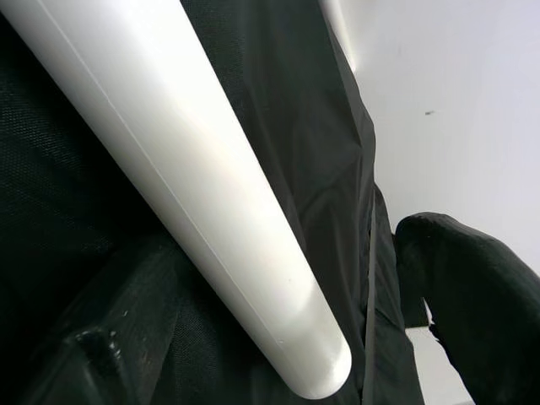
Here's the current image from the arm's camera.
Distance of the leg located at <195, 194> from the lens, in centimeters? 7.6 centimeters.
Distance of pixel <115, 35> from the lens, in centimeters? 6.1 centimeters.
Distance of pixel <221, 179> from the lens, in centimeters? 7.6 centimeters.
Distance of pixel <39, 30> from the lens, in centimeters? 6.2 centimeters.
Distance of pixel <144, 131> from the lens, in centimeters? 7.0 centimeters.
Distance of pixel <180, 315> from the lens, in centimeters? 9.5 centimeters.
